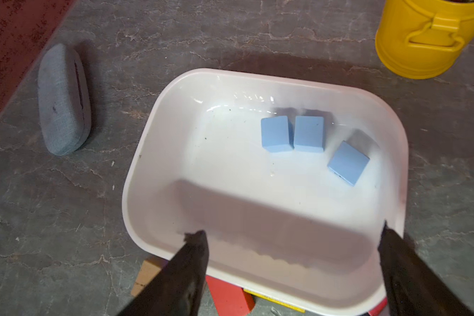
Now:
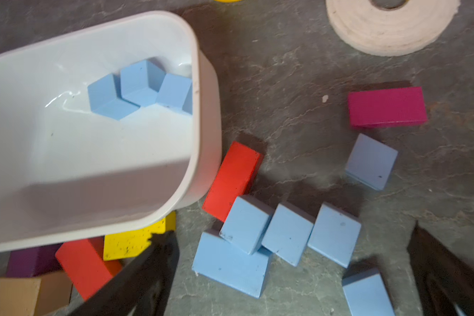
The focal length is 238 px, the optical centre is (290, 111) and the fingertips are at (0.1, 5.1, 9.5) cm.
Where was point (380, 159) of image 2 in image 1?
out of view
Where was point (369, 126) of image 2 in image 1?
out of view
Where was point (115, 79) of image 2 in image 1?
[290, 124]
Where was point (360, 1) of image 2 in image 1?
out of view
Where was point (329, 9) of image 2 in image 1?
out of view
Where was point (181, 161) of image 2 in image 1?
[331, 225]
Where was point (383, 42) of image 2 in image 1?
out of view
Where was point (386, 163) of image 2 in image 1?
out of view
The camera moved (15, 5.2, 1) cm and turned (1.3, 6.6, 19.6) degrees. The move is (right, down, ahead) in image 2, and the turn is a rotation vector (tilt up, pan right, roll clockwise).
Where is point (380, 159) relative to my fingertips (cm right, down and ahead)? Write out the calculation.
Match in image 1: out of view, so can't triangulate
Depth ≈ 17.6 cm
Right of the camera ≈ 6.7 cm
Down from the camera ≈ 3.3 cm
Offset = (right, down, depth) − fingertips = (6.7, 3.3, 17.6) − (0.1, 5.1, 9.5) = (6.6, -1.8, 8.1) cm
Between the fingers? no
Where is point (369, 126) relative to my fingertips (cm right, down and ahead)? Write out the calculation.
Match in image 1: out of view, so can't triangulate
Depth ≈ 20.2 cm
Right of the camera = (x − centre x) × depth ÷ focal length = (369 − 290) × 20.2 ÷ 238 = 6.7 cm
Down from the camera = (y − centre y) × depth ÷ focal length = (126 − 111) × 20.2 ÷ 238 = 1.3 cm
Offset = (right, down, depth) − fingertips = (6.7, 1.3, 20.2) − (0.1, 5.1, 9.5) = (6.6, -3.8, 10.7) cm
Between the fingers? no
